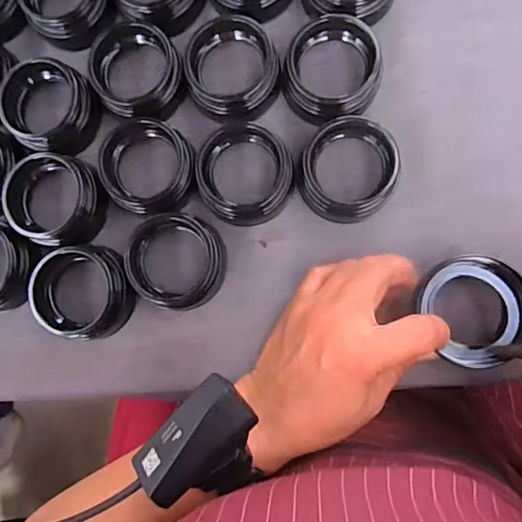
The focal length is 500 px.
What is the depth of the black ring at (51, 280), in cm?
34.6
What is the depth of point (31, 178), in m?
0.336
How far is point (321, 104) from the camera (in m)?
0.319
